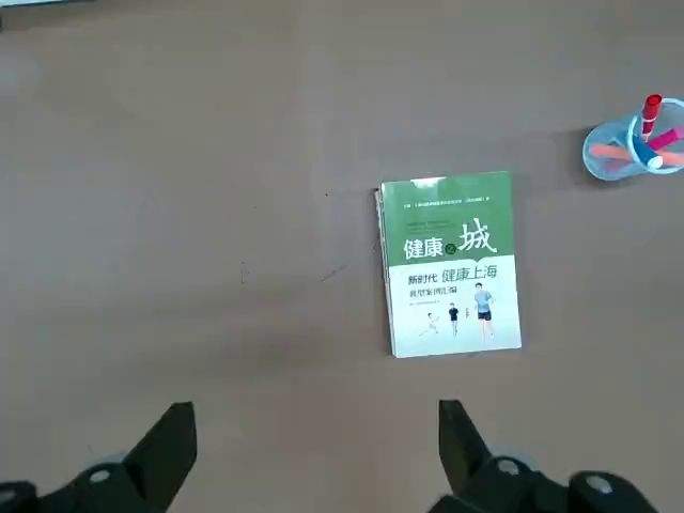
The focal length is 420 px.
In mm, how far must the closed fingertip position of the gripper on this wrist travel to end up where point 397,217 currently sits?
418

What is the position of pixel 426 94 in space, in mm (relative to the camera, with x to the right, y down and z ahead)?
(119, -233, 586)

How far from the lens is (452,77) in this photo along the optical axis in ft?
1.92

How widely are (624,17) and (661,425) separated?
0.60m

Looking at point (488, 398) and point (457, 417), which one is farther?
point (488, 398)

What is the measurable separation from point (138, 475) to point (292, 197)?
0.51m

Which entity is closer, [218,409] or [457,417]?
[457,417]

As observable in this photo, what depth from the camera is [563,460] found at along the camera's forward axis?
2.022ft

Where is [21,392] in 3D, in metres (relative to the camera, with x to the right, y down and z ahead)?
(-0.476, 0.199, 0.608)

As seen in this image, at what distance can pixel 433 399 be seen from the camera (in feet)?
2.00

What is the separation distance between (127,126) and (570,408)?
0.77 metres

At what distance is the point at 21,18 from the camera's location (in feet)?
1.89

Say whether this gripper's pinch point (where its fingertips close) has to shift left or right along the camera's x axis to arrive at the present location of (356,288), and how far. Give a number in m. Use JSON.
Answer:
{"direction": "right", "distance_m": 0.027}

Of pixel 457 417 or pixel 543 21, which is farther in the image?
pixel 543 21

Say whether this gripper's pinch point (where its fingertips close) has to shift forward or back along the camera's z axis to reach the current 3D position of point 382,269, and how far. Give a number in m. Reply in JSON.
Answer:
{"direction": "forward", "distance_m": 0.443}

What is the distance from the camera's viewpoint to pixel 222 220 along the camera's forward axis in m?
0.59

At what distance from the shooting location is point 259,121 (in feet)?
1.93

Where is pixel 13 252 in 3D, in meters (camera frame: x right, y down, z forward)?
(-0.479, -0.008, 0.595)

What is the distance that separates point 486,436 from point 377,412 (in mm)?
168

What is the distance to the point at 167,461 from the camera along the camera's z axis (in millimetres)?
117

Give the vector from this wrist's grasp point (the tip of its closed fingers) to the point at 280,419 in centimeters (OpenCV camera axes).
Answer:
(-8.5, 18.4, 45.6)

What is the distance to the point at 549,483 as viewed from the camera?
0.318 feet

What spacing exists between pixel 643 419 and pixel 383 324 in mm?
417

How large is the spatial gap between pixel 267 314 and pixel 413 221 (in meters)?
0.25

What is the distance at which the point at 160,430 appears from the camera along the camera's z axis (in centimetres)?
11.9
